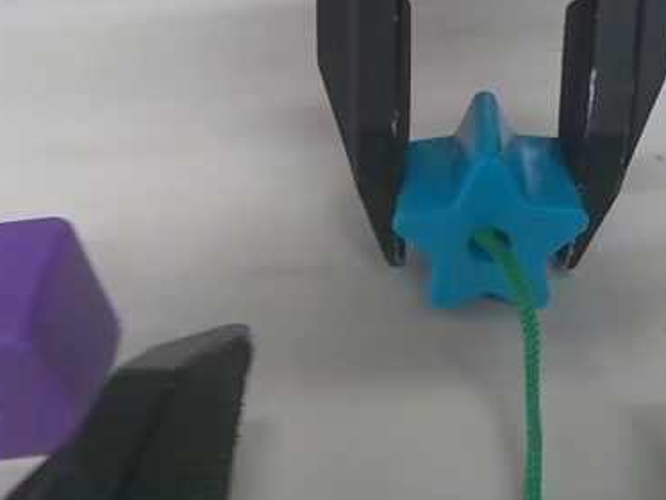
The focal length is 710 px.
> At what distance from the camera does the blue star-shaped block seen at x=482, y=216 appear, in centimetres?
11.9 cm.
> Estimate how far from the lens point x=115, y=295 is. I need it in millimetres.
150 mm.
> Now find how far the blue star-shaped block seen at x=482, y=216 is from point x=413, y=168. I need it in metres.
0.018 m.
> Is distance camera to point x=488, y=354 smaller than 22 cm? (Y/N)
Y.
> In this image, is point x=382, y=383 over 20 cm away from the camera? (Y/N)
N.
